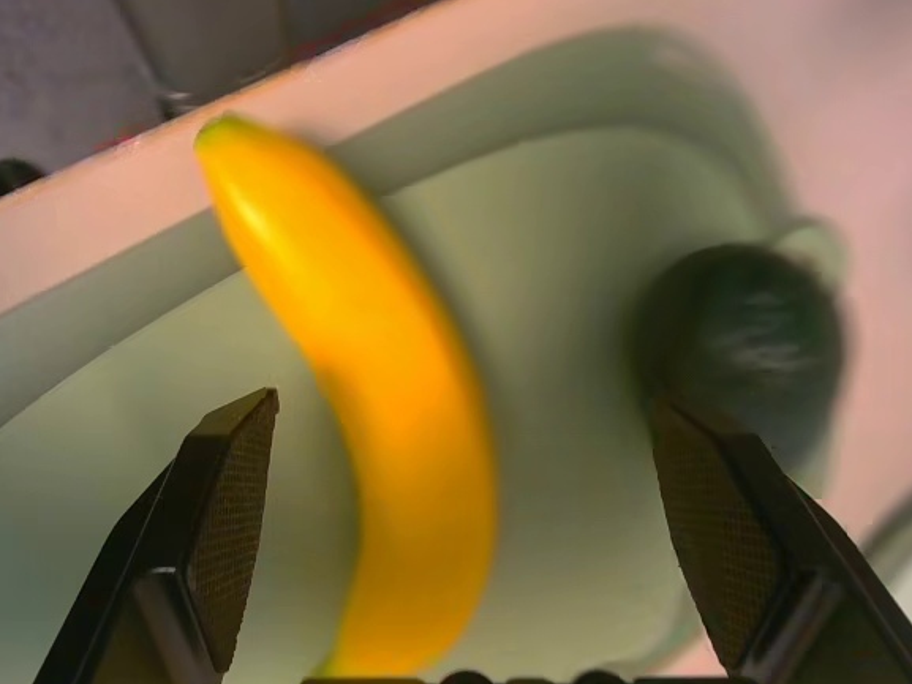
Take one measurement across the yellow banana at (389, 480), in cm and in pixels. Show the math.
Physical span ≈ 15.0 cm
Edge pixels: (307, 145), (434, 662)
Span in the image = √((434 − 307)² + (662 − 145)²) = 532 px
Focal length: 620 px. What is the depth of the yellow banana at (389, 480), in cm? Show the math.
Depth = focal length × physical span ÷ span in the image = 620 × 15.0 ÷ 532 = 17.5 cm
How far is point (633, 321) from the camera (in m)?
0.198
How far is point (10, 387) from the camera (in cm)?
14.8
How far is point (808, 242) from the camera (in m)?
0.219
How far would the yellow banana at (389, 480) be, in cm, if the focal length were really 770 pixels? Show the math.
Depth = focal length × physical span ÷ span in the image = 770 × 15.0 ÷ 532 = 21.7 cm
